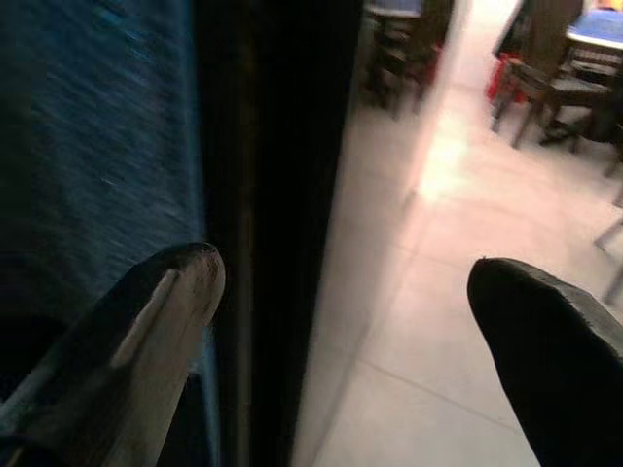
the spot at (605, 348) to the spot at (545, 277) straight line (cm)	2.0
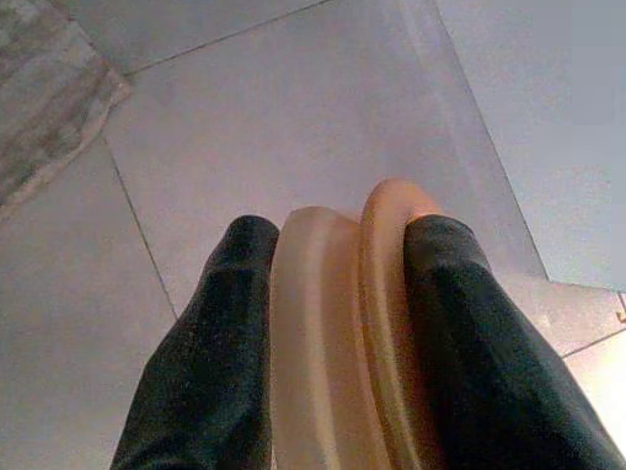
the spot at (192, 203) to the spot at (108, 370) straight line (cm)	24.8
